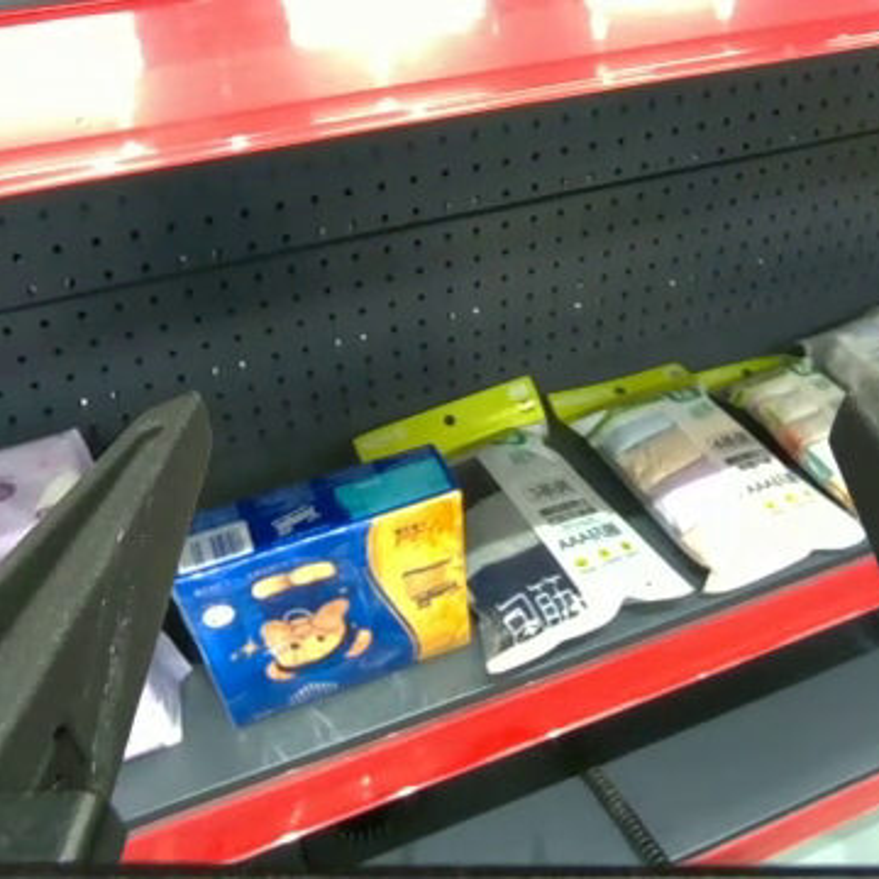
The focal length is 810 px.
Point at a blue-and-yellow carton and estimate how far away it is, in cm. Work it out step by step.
Location: (316, 599)
Opposite edges: (190, 632), (462, 536)
Size in the image = √((462 - 190)² + (632 - 536)²) = 288 px
Physical size ≈ 15.7 cm
Distance = focal length · physical size / size in the image = 810 · 15.7 / 288 = 44.2 cm
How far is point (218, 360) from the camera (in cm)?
58.7
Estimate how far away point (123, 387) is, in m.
0.572
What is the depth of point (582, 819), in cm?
83.5
